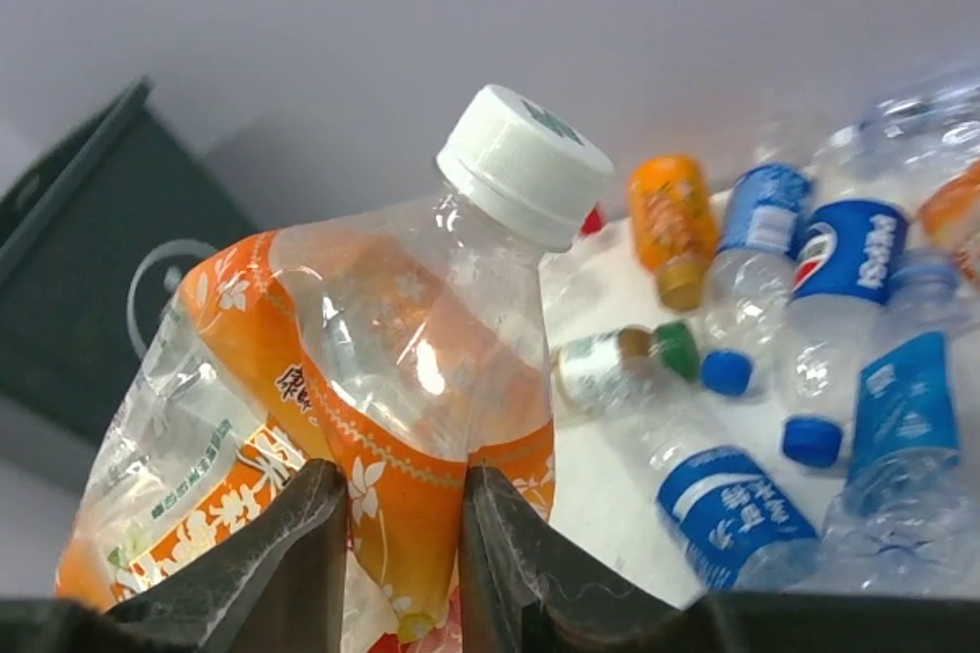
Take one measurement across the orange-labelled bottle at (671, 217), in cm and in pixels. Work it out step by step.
True span ≈ 12.2 cm
Endpoints: (662, 158), (687, 309)
Span in the image = √((687 - 662)² + (309 - 158)²) = 153 px
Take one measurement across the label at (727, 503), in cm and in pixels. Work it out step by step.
True span ≈ 6.2 cm
Endpoints: (699, 453), (755, 551)
Span in the image = √((755 - 699)² + (551 - 453)²) = 113 px
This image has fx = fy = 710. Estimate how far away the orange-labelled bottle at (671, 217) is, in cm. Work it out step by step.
Distance = focal length · true span / span in the image = 710 · 12.2 / 153 = 56.6 cm
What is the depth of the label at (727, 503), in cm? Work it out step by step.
Distance = focal length · true span / span in the image = 710 · 6.2 / 113 = 39.0 cm
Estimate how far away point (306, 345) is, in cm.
14.7
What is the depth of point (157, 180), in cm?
61.3
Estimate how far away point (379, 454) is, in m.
0.134
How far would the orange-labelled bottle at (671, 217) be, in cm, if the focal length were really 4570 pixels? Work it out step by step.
Distance = focal length · true span / span in the image = 4570 · 12.2 / 153 = 364.4 cm
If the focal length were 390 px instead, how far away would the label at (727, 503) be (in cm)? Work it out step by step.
Distance = focal length · true span / span in the image = 390 · 6.2 / 113 = 21.4 cm
